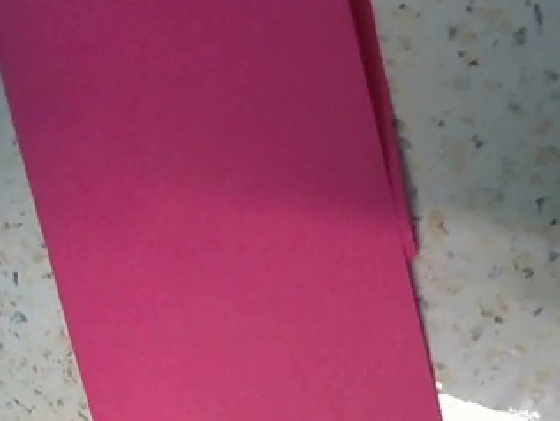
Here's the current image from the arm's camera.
[request] Say whether the surface at (366, 214) is located less than 9cm from the camera that shot this. True or false?
[reply] false
[request] The surface at (135, 89) or the surface at (536, 244): which one is farther away from the camera? Tell me briefly.
[reply] The surface at (135, 89), by depth.
[request] Work out how far the surface at (4, 158) is from the camera's viewpoint. Use centimetres. Roughly is fine. Tell me briefly.
[reply] Estimated at 18cm.
[request] which one is more distant the surface at (461, 273) or the surface at (262, 351)
Tell me briefly.
[reply] Looks like the surface at (262, 351).
